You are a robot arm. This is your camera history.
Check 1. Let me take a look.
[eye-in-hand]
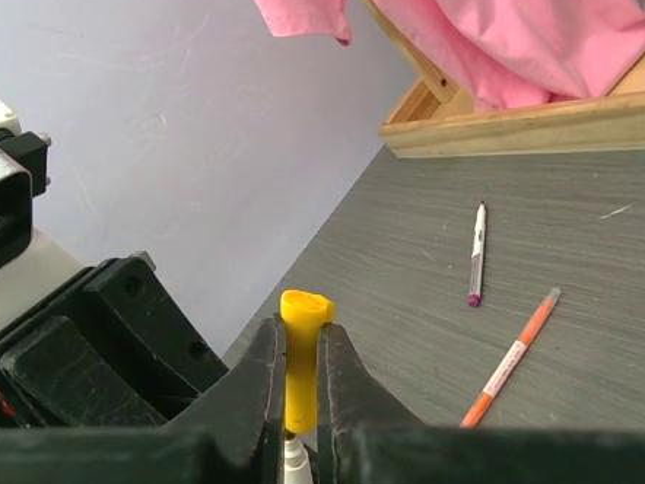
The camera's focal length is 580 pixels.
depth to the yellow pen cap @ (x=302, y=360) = 14.0 centimetres
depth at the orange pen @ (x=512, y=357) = 44.1 centimetres
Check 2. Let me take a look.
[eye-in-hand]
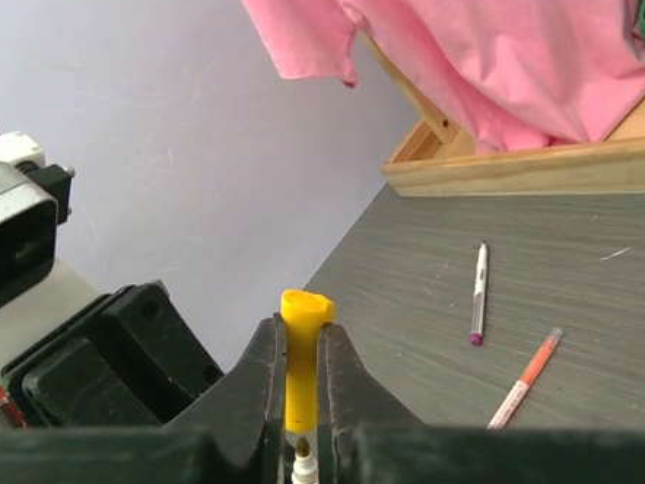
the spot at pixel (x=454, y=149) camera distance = 78.7 centimetres
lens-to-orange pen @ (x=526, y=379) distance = 44.6 centimetres
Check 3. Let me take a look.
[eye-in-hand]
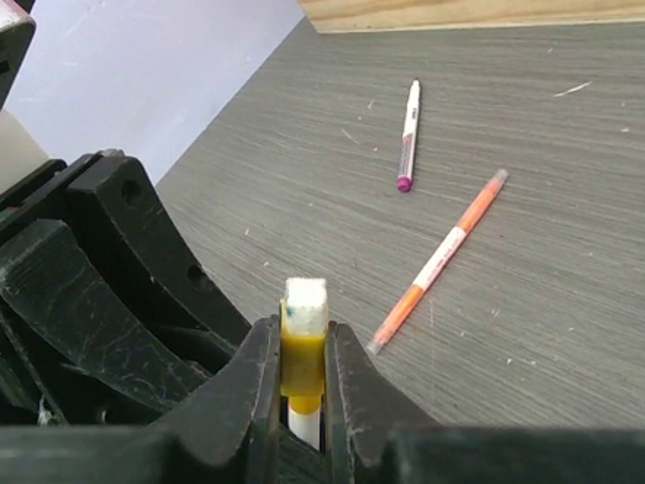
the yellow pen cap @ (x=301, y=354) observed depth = 13.4 centimetres
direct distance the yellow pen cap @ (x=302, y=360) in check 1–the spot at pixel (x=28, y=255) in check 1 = 11.5 centimetres
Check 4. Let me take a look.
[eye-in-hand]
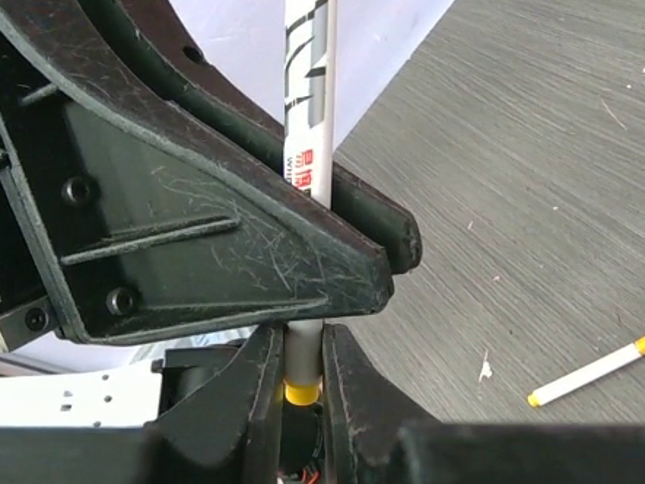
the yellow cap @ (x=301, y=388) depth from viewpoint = 14.2 centimetres
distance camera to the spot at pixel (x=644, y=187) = 37.8 centimetres
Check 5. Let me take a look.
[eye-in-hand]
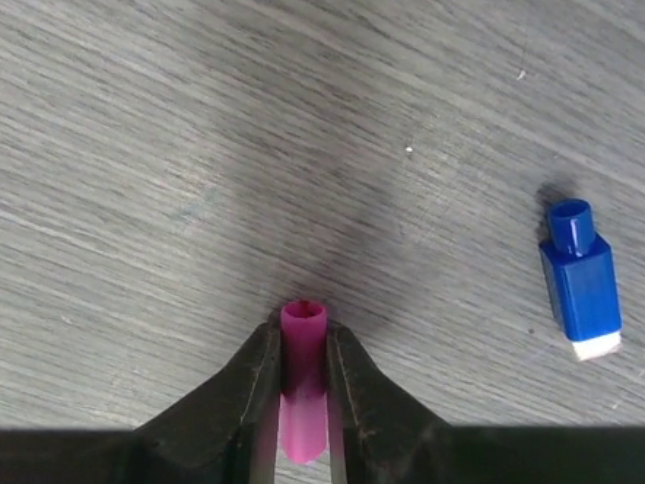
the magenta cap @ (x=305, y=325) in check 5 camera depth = 13.4 centimetres
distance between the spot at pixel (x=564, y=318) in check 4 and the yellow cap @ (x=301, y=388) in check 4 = 28.9 centimetres
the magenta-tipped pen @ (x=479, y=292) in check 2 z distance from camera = 55.1 centimetres
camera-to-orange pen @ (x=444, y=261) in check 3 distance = 37.8 centimetres
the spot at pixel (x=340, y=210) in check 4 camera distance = 13.3 centimetres
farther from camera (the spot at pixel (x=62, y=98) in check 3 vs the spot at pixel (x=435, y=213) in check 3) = The spot at pixel (x=62, y=98) in check 3
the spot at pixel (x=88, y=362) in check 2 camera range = 18.0 centimetres
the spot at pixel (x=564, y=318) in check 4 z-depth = 37.8 centimetres
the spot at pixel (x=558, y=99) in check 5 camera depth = 12.2 centimetres
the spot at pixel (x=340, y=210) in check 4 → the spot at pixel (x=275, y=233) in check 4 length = 1.9 centimetres
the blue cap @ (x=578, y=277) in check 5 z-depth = 12.9 centimetres
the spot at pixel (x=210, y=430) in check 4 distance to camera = 7.7 centimetres
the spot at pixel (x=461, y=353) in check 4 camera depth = 42.0 centimetres
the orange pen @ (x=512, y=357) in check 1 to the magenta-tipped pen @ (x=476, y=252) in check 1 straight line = 13.2 centimetres
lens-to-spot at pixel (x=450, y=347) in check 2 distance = 53.8 centimetres
